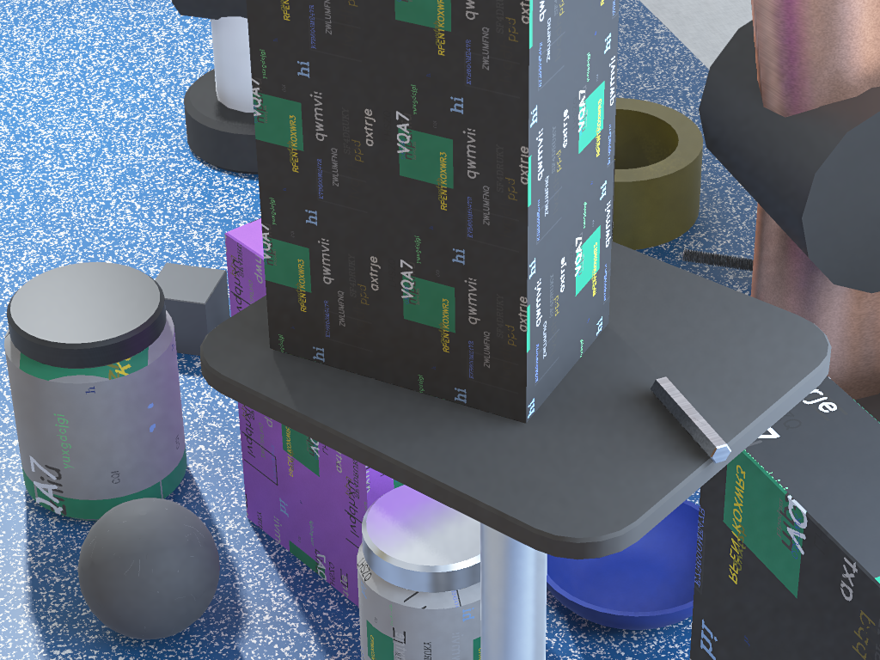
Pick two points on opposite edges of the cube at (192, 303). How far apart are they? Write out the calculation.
True span ≈ 5.2 cm
Endpoints: (190, 265), (196, 354)
Apparent span = sqrt((196 - 190)^2 + (354 - 265)^2) = 89 px
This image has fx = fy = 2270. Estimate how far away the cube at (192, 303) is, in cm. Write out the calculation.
Depth = focal length * true span / apparent span = 2270 * 5.2 / 89 = 132.6 cm
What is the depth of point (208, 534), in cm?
107.2
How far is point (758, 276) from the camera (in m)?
1.175
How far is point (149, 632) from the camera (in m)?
1.059
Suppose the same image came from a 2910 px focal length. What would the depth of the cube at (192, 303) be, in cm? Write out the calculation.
Depth = focal length * true span / apparent span = 2910 * 5.2 / 89 = 170.0 cm
